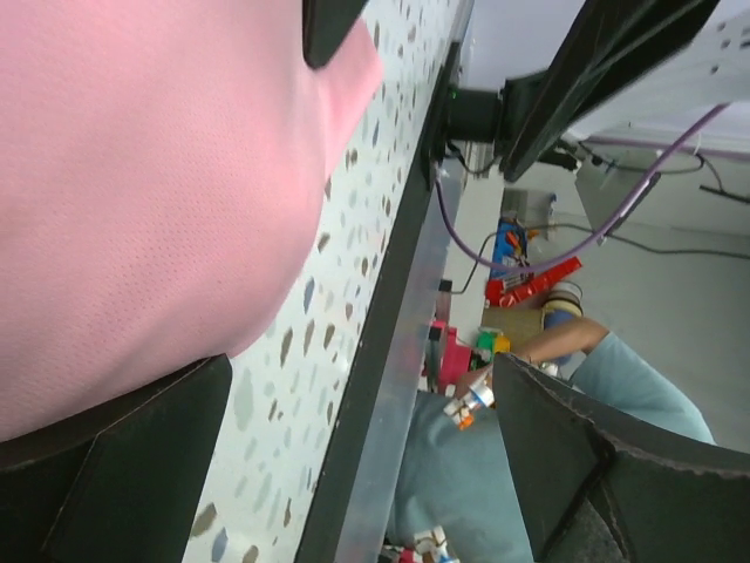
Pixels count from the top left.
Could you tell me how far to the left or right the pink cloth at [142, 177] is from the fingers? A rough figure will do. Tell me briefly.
41 mm to the left, more or less.

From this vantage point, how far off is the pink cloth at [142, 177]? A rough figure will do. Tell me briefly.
Approximately 94 mm.

